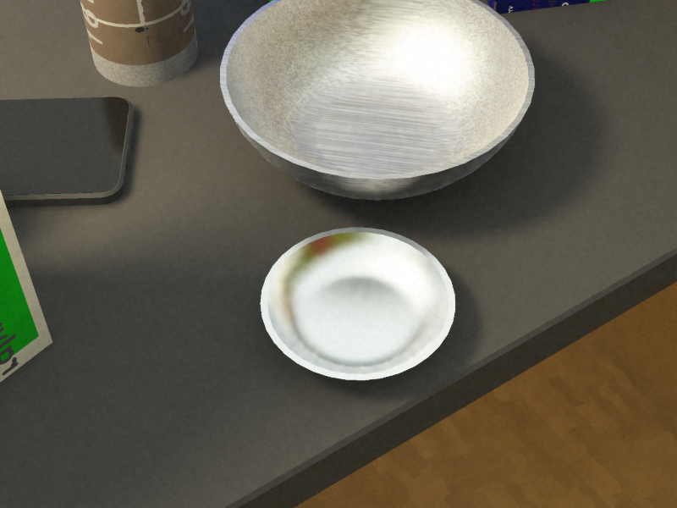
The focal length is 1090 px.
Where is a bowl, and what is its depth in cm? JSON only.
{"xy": [377, 91], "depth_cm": 58.7}
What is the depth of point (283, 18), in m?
0.575
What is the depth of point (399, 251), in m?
0.502
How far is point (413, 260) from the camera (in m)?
0.499
